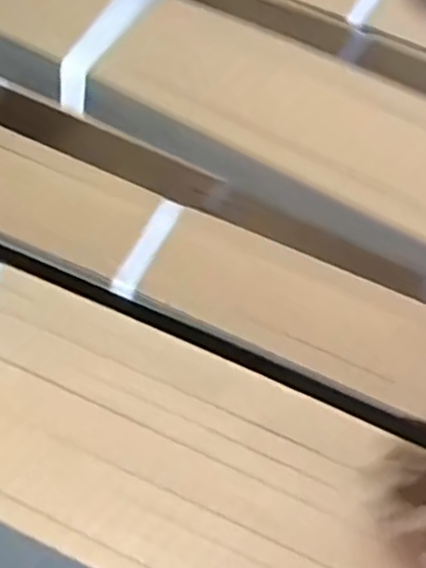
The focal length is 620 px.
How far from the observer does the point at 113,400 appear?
0.533 metres

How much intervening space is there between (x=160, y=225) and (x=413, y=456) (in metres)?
0.271

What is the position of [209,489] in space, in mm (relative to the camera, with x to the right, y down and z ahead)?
(-2, 154, 534)

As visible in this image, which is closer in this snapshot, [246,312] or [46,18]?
[46,18]

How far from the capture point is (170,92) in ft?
1.314

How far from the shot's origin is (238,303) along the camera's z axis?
1.746ft

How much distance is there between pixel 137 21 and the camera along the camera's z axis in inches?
15.82

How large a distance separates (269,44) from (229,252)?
7.62 inches

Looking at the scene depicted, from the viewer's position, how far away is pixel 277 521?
0.530 m

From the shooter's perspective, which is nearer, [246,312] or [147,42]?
[147,42]

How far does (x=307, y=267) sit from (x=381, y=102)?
0.612ft

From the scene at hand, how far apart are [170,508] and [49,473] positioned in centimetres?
10.2

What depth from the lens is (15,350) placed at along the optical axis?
0.541 metres

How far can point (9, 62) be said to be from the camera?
0.422 metres

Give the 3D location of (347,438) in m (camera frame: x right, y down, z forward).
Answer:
(0.104, 0.113, 0.514)

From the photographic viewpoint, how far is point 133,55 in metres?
0.402

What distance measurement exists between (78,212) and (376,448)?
1.021 ft

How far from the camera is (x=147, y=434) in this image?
53.3cm

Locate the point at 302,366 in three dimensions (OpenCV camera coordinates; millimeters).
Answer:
(73, 63, 528)

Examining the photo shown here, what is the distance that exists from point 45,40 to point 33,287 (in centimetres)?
22.1
